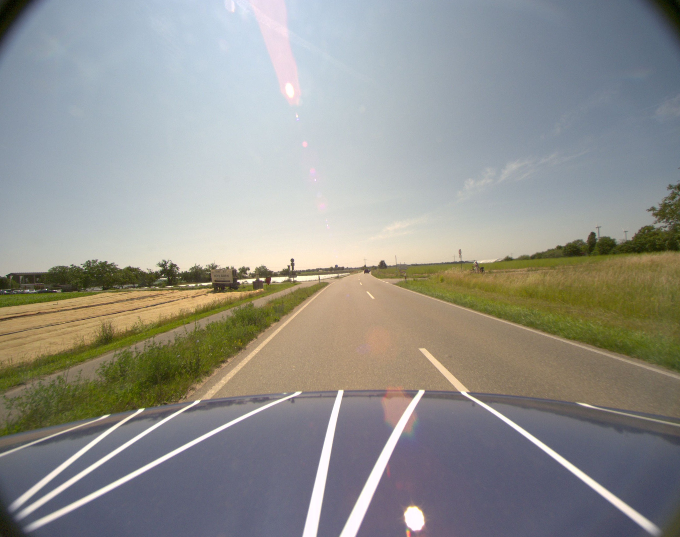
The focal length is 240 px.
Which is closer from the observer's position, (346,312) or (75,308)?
(346,312)

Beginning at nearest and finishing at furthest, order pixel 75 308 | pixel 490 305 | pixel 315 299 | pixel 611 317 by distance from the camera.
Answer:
pixel 611 317 < pixel 490 305 < pixel 315 299 < pixel 75 308

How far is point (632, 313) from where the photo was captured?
23.8 feet

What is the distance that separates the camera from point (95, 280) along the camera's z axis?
60989mm

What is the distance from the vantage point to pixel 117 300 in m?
32.2

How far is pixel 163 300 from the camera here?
25.7 metres

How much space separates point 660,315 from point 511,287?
6.14m

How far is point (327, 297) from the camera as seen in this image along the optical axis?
47.4ft

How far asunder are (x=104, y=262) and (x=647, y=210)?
10120 cm

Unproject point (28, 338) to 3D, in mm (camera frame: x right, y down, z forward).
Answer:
(-15483, 3305, 11820)

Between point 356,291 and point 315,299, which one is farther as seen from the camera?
point 356,291

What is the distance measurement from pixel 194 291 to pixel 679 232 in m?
50.5

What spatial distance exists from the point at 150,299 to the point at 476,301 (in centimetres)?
3396

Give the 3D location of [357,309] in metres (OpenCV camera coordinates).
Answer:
(0.67, 1.56, 9.80)

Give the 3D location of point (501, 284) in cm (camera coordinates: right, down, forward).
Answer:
(912, 75, 1361)

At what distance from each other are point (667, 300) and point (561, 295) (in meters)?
2.51

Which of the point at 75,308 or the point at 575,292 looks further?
the point at 75,308

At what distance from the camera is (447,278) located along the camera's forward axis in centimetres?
2058

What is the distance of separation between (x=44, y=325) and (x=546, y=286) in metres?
28.6

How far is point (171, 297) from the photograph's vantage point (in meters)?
30.7

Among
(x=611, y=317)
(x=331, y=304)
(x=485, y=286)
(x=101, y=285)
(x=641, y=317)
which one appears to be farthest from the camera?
(x=101, y=285)

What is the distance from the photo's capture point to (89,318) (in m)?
17.3

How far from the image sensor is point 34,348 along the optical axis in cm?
951
